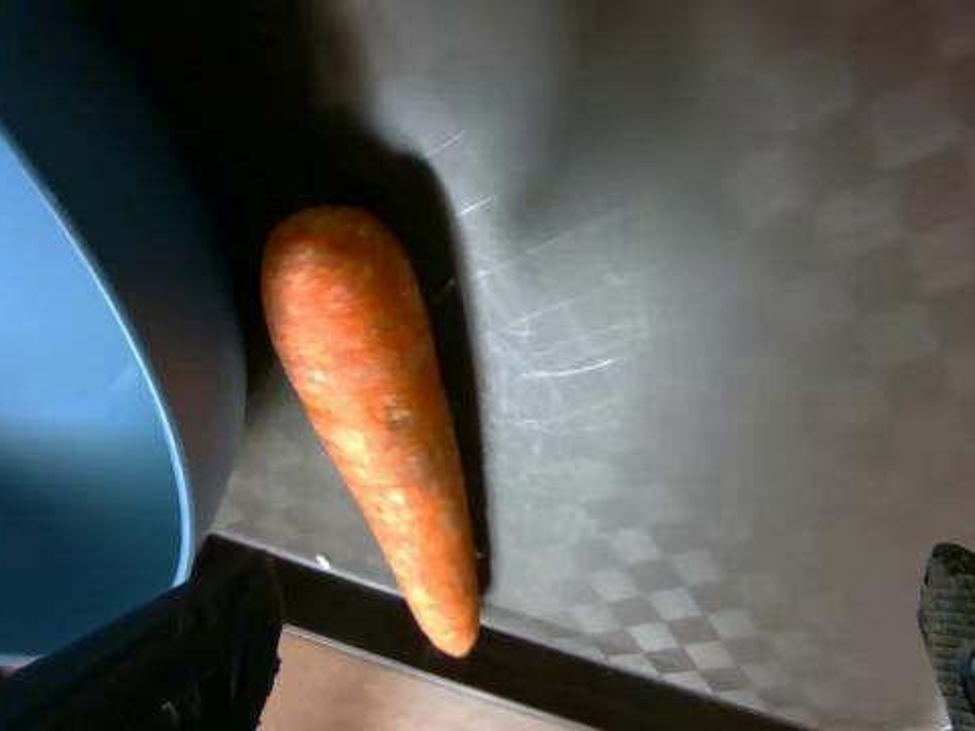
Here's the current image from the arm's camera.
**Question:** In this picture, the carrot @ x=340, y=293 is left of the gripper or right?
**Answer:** left

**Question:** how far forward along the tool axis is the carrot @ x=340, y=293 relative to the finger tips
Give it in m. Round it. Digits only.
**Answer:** 0.04

